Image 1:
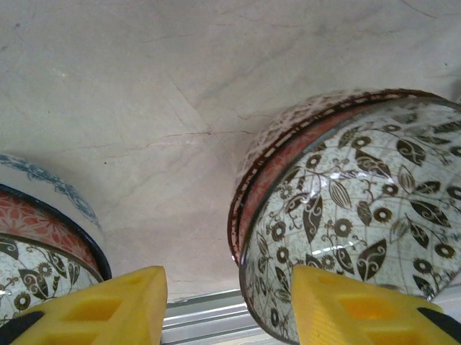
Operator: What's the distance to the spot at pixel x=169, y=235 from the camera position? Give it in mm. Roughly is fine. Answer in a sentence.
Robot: The estimated depth of the spot at pixel x=169, y=235 from the camera is 195mm.
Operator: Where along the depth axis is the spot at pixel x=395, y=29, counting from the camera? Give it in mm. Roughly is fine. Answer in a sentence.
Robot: Relative to the camera, the spot at pixel x=395, y=29 sits at a depth of 144mm.
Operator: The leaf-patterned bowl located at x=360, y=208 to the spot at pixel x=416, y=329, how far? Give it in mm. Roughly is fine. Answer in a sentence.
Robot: In the real scene, the leaf-patterned bowl located at x=360, y=208 and the spot at pixel x=416, y=329 are separated by 96mm, point to point.
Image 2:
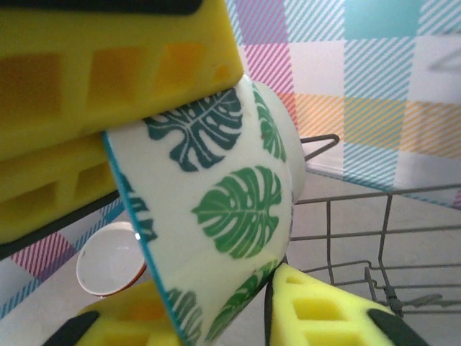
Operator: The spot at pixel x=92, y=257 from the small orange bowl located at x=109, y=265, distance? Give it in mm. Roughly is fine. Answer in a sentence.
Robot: The straight-line distance between the spot at pixel x=92, y=257 and the small orange bowl located at x=109, y=265 is 30mm.
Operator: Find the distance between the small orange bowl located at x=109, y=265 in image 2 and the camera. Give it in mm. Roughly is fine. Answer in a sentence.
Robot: The small orange bowl located at x=109, y=265 in image 2 sits 468mm from the camera.
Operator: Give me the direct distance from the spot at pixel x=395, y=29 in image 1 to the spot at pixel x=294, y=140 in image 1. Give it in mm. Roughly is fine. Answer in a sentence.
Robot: A string stretched from the spot at pixel x=395, y=29 in image 1 to the spot at pixel x=294, y=140 in image 1 would measure 101mm.
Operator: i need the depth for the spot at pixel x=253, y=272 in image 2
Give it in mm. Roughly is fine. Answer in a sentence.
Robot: From where the picture was taken, the spot at pixel x=253, y=272 in image 2 is about 71mm away.
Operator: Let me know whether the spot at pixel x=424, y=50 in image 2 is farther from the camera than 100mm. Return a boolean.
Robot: True
